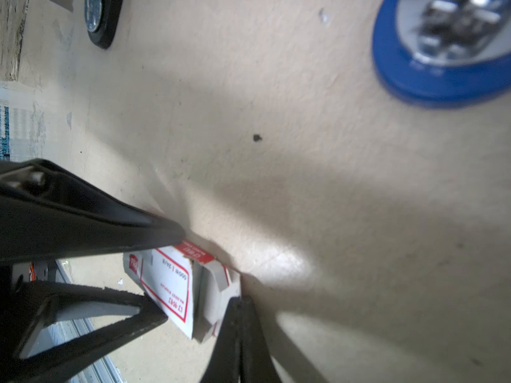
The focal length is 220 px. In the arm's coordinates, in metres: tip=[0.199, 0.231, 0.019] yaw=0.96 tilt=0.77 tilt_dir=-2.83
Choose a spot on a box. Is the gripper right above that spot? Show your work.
Box: pixel (165, 285)
Spot straight below the gripper: (247, 304)
Gap right in the image ≈ -0.044 m
Gap up in the image ≈ 0.001 m
Image right, in the arm's axes = (cos(yaw), sin(yaw)) = (cos(0.96), sin(0.96)) = (0.574, 0.819)
Image up, in the arm's axes = (-sin(yaw), cos(yaw)) = (-0.819, 0.574)
Move = gap right · image right + gap up · image up = -0.044 · (0.574, 0.819) + 0.001 · (-0.819, 0.574) = (-0.026, -0.035) m
Goal = tip + move = (0.199, 0.231) + (-0.026, -0.035) = (0.173, 0.196) m
Distance to move = √((-0.026)² + (-0.035)²) = 0.044 m
Lined up (within 0.02 m)? 0.044 ≥ 0.02, so no
